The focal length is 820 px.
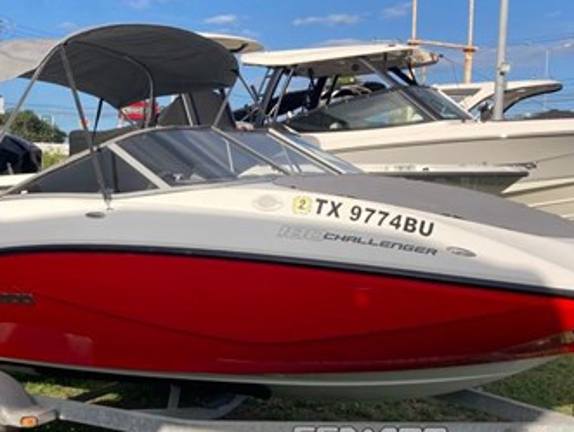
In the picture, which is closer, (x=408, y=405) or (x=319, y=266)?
(x=319, y=266)

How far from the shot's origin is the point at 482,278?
3173mm

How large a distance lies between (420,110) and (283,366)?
21.4 ft

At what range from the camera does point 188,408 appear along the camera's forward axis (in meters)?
4.14

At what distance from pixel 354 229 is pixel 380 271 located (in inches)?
8.2

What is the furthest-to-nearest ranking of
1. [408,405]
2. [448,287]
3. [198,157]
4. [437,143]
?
[437,143]
[408,405]
[198,157]
[448,287]

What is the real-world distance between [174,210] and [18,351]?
114 cm

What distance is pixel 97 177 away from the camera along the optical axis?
151 inches

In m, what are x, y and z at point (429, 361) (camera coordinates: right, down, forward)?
(0.58, 0.60, 3.40)

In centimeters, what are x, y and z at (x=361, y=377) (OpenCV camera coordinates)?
(32, 69, 350)

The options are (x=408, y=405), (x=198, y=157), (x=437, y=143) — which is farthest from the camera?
(x=437, y=143)

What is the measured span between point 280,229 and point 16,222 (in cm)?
132

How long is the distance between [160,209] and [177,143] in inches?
23.6

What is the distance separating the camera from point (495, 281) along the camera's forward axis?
3169 millimetres

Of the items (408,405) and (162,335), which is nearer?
(162,335)

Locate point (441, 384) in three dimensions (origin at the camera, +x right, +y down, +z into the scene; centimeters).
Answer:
(66, 72, 356)

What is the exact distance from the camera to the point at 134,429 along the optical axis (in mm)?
3609

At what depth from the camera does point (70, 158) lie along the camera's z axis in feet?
13.4

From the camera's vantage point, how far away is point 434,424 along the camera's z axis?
3.46 metres

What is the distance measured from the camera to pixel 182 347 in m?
3.55

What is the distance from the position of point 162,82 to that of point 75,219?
74.8 inches

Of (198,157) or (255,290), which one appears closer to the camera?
(255,290)

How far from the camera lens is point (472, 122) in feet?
30.8
